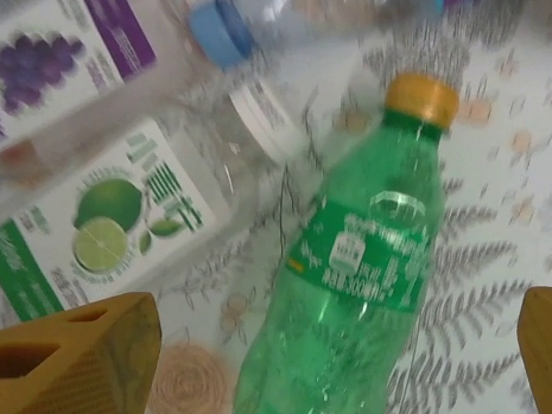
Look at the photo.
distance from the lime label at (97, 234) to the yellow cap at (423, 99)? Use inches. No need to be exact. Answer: 6 inches
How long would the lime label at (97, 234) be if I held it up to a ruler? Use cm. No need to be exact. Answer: 10 centimetres
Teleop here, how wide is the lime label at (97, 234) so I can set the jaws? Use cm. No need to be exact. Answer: 5 centimetres
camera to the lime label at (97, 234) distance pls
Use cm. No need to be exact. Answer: 19 centimetres
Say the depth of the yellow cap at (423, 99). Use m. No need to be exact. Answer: 0.18 metres
